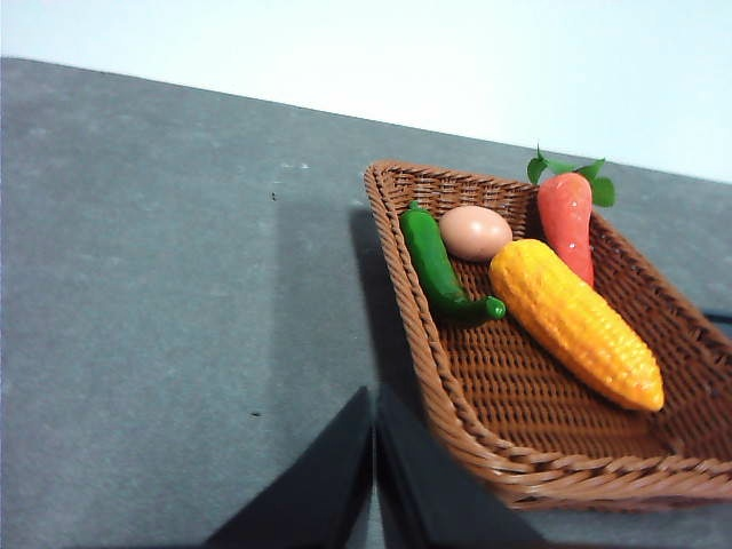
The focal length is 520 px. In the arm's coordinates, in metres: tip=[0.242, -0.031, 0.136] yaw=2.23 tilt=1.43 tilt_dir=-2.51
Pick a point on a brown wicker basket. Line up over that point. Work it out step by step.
Brown wicker basket: pixel (458, 388)
Going straight down, the gripper lands: below the image
Gap right in the image ≈ 0.044 m
Gap up in the image ≈ 0.071 m
Image right, in the arm's axes = (cos(yaw), sin(yaw)) = (cos(2.23), sin(2.23)) = (-0.612, 0.790)
Image up, in the arm's axes = (-sin(yaw), cos(yaw)) = (-0.790, -0.612)
Move = gap right × image right + gap up × image up = 0.044 × (-0.612, 0.790) + 0.071 × (-0.790, -0.612) = (-0.083, -0.009) m
Target = tip + move = (0.242, -0.031) + (-0.083, -0.009) = (0.159, -0.040) m
Distance to move = √((-0.083)² + (-0.009)²) = 0.083 m
Lined up before moving (within 0.02 m)? 0.083 ≥ 0.02, so no
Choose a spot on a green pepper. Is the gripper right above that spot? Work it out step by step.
Green pepper: pixel (437, 265)
Going straight down, the gripper lands: below the image
Gap right in the image ≈ 0.056 m
Gap up in the image ≈ 0.216 m
Image right, in the arm's axes = (cos(yaw), sin(yaw)) = (cos(2.23), sin(2.23)) = (-0.612, 0.790)
Image up, in the arm's axes = (-sin(yaw), cos(yaw)) = (-0.790, -0.612)
Move = gap right × image right + gap up × image up = 0.056 × (-0.612, 0.790) + 0.216 × (-0.790, -0.612) = (-0.205, -0.088) m
Target = tip + move = (0.242, -0.031) + (-0.205, -0.088) = (0.037, -0.119) m
Distance to move = √((-0.205)² + (-0.088)²) = 0.223 m
Lined up (within 0.02 m)? 0.223 ≥ 0.02, so no
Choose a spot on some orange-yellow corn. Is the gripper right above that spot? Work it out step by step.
Orange-yellow corn: pixel (578, 324)
Going straight down, the gripper lands: below the image
Gap right in the image ≈ 0.134 m
Gap up in the image ≈ 0.162 m
Image right, in the arm's axes = (cos(yaw), sin(yaw)) = (cos(2.23), sin(2.23)) = (-0.612, 0.790)
Image up, in the arm's axes = (-sin(yaw), cos(yaw)) = (-0.790, -0.612)
Move = gap right × image right + gap up × image up = 0.134 × (-0.612, 0.790) + 0.162 × (-0.790, -0.612) = (-0.210, 0.007) m
Target = tip + move = (0.242, -0.031) + (-0.210, 0.007) = (0.032, -0.024) m
Distance to move = √((-0.210)² + 0.007²) = 0.210 m
Lined up (within 0.02 m)? 0.210 ≥ 0.02, so no
